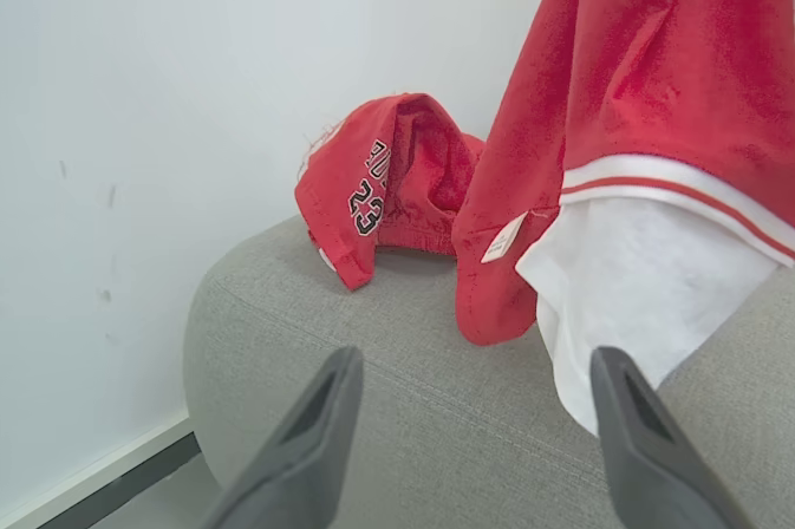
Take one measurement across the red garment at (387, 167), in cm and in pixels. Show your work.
True size ~ 11.9 cm
Endpoints: (365, 104), (417, 249)
Apparent size = sqrt((417 - 365)**2 + (249 - 104)**2) = 154 px
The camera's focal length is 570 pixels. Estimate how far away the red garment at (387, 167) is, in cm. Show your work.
Distance from the camera = focal length * true size / apparent size = 570 * 11.9 / 154 = 44.0 cm
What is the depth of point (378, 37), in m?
0.754
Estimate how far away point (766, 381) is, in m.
0.403
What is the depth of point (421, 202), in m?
0.435
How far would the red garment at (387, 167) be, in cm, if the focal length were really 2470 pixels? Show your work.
Distance from the camera = focal length * true size / apparent size = 2470 * 11.9 / 154 = 190.9 cm
